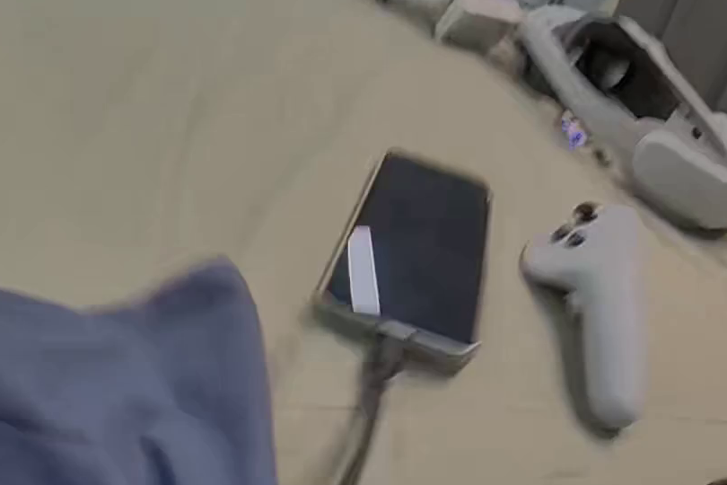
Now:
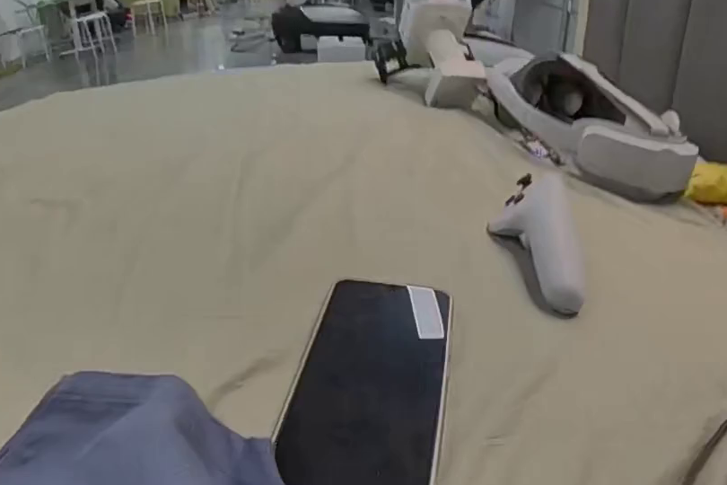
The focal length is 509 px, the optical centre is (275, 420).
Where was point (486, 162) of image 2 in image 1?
[512, 138]
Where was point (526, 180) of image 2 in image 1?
[586, 212]
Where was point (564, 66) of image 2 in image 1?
[620, 35]
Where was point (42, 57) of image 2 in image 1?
out of view
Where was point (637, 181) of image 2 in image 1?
[690, 210]
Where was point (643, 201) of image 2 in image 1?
[689, 232]
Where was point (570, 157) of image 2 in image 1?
[618, 158]
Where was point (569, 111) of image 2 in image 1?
[608, 83]
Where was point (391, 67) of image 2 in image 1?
out of view
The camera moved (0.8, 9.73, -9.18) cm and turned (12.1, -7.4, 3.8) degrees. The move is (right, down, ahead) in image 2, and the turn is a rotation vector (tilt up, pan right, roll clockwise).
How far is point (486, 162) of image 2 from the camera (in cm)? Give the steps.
Match in image 1: (512, 138)
Lens distortion: too large to triangulate
Estimated depth ≈ 42.9 cm
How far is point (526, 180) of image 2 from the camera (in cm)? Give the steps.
Match in image 1: (586, 212)
Lens distortion: too large to triangulate
Estimated depth ≈ 32.1 cm
